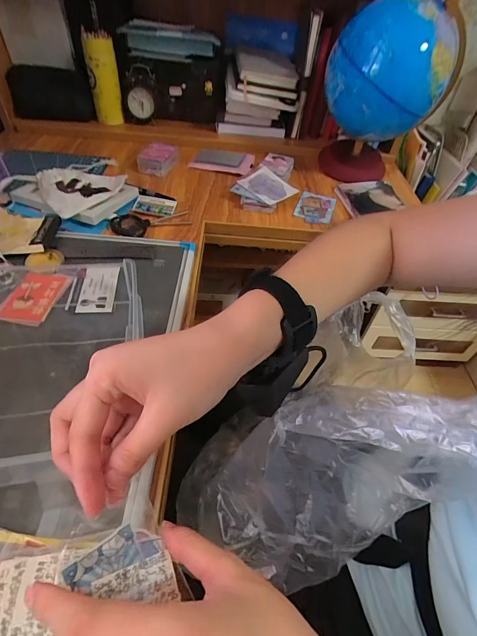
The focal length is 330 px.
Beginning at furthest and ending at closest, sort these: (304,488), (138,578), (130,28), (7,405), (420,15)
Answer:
(130,28) → (420,15) → (7,405) → (304,488) → (138,578)

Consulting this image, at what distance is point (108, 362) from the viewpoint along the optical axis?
0.580 feet

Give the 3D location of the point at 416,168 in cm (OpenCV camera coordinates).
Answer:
(47.5, -39.7, 88.7)

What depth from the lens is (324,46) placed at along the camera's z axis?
0.785 meters

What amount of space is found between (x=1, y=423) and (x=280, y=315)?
28.2cm

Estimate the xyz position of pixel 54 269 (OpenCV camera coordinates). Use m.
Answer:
(-0.250, -0.066, 0.452)

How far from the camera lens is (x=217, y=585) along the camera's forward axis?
16.3 cm

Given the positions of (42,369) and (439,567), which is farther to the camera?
(42,369)

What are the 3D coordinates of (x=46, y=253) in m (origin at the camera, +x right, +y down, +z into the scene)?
(-0.265, -0.089, 0.459)

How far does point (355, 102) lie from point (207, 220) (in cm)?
35.1

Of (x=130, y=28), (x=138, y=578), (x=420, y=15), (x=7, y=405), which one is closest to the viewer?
(x=138, y=578)

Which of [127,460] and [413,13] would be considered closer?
[127,460]

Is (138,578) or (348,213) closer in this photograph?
(138,578)

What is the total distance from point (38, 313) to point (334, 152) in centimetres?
73.6

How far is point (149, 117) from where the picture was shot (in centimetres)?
78.1

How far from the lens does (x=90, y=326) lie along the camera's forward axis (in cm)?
39.4

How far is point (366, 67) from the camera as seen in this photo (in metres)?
0.602

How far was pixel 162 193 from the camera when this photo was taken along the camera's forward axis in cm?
62.2

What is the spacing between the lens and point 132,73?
29.57 inches

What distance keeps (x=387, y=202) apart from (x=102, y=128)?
0.666m

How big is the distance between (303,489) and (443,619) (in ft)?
0.478

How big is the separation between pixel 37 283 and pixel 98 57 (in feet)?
1.891

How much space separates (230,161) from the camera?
28.79 inches
